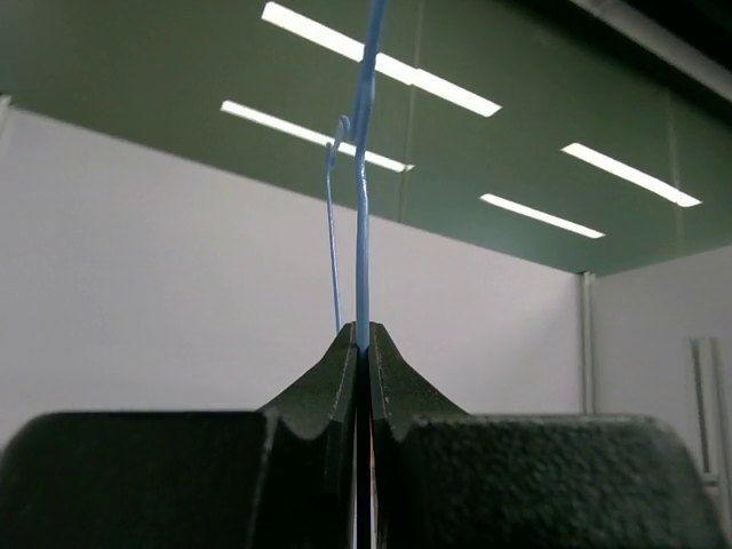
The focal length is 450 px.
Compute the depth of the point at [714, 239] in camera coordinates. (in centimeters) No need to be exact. 150 cm.
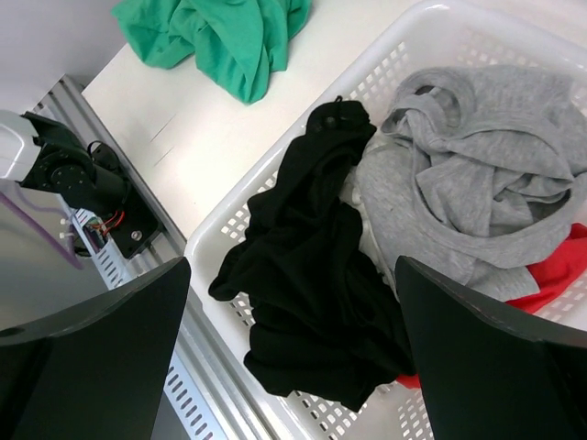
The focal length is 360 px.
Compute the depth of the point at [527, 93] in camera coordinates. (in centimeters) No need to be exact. 24 cm.
